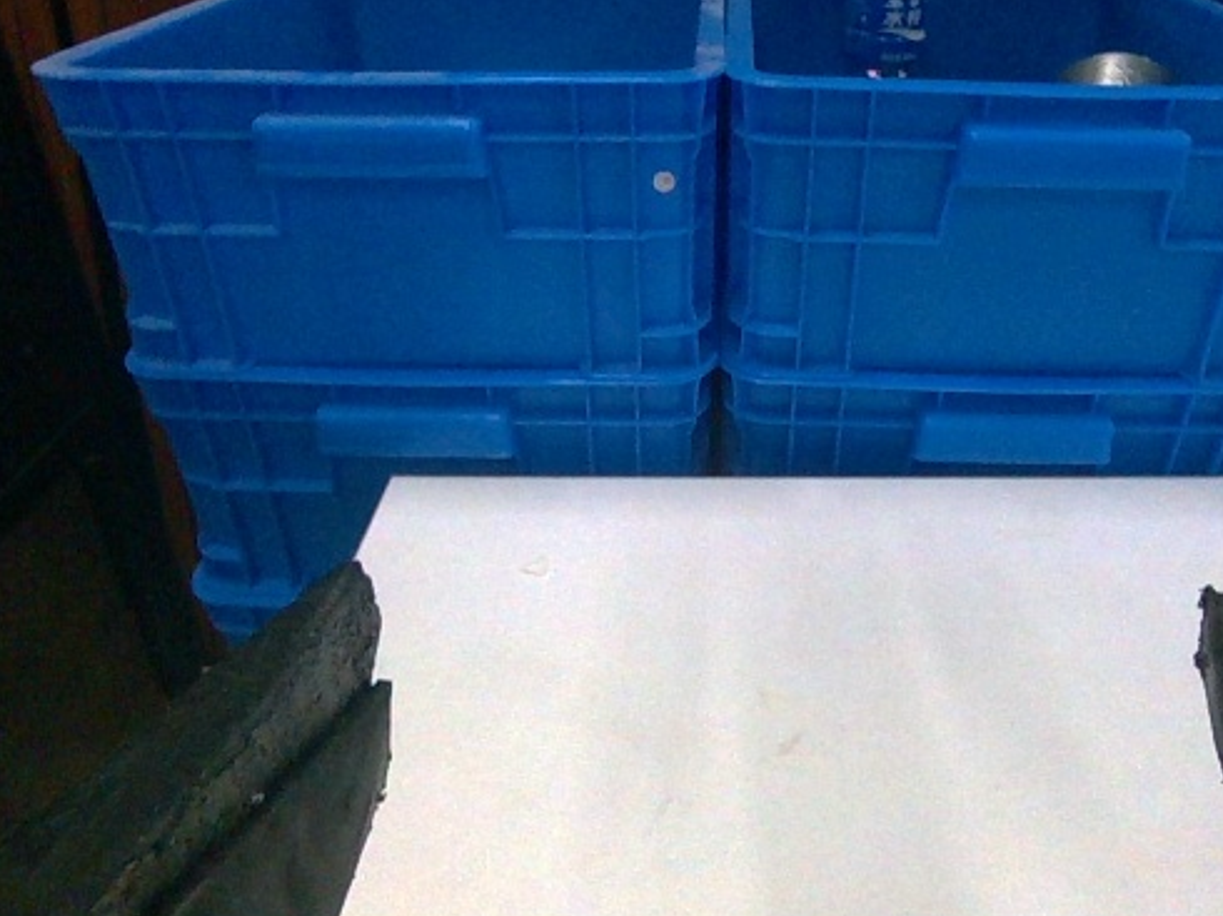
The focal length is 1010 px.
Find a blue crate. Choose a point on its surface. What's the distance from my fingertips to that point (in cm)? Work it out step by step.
Where the fingertips would meet: pixel (801, 600), depth ≈ 10.0 cm
Blue crate: pixel (368, 155), depth ≈ 44.7 cm
Ahead = object depth − fingertip depth = 44.7 − 10.0 = 34.7 cm
Right of the fingertips ≈ -16.2 cm
Down from the fingertips ≈ -11.9 cm
Distance = √(ahead² + right² + down²) = √(34.7² + (-16.2)² + (-11.9)²) = 40.1 cm
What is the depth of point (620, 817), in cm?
36.2
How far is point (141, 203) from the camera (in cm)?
47.4
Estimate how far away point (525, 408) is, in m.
0.531
